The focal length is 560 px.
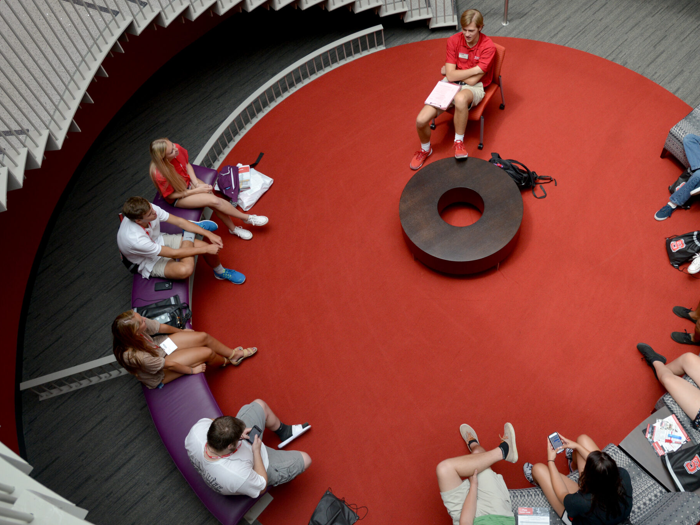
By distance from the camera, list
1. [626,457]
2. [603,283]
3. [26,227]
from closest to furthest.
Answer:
[626,457] < [603,283] < [26,227]

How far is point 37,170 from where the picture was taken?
22.7ft

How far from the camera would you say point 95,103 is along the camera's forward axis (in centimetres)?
750

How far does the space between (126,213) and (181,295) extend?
3.29 feet

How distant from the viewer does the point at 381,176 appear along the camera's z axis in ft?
22.8

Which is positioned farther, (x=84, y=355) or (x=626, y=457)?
(x=84, y=355)

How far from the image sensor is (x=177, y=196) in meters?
6.25

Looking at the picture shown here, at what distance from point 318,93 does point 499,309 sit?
3.94m

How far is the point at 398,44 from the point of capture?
26.5 ft

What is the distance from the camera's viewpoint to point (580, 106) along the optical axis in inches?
276

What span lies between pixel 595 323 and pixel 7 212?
6.48m

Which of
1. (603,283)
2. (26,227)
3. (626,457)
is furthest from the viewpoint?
(26,227)

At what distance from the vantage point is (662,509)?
4.15m

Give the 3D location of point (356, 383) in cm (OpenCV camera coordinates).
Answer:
(8, 123, 572)

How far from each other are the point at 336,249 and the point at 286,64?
130 inches

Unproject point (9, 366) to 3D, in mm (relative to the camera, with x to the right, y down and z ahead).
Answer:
(-3546, 1092, 6238)

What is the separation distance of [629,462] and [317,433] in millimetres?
2848

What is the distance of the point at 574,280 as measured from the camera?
5.86 meters

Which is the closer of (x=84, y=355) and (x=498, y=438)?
(x=498, y=438)

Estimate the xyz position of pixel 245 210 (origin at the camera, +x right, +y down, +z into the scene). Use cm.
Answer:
(-125, -63, 694)

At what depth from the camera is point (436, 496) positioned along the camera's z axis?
16.6 ft

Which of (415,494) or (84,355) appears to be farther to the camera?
(84,355)

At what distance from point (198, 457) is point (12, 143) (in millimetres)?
3349
